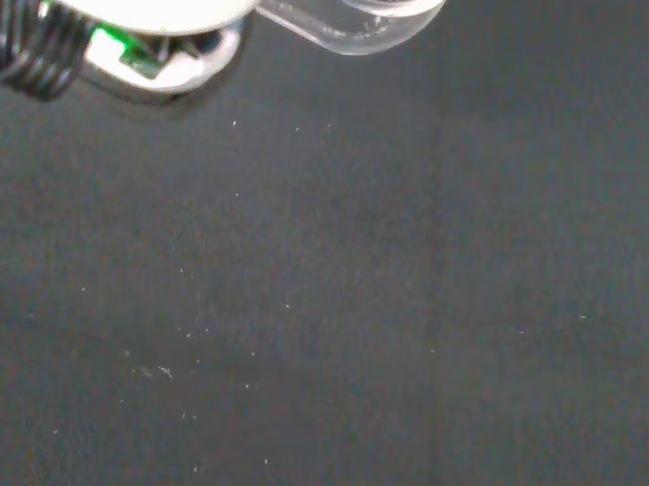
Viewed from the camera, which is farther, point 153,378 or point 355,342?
point 355,342

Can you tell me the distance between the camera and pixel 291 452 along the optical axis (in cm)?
23.2

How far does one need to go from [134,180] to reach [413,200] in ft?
0.383

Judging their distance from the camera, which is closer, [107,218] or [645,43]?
[107,218]

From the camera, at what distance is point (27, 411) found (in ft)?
0.706

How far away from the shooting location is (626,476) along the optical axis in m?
0.265

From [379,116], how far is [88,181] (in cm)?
13.4

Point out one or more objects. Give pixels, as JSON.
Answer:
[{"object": "weighing funnel", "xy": [375, 6]}]

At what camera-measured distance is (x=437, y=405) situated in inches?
10.10

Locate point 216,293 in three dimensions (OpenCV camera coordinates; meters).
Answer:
(-0.039, 0.019, 0.254)

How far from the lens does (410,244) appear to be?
0.290m

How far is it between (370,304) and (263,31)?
0.473 ft

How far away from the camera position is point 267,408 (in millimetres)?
237

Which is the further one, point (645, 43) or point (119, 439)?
point (645, 43)

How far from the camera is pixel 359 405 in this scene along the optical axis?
0.248 m

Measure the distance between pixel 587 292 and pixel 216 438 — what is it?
17.4cm

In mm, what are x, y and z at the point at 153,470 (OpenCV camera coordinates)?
(-53, 71, 217)

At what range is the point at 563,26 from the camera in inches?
15.68
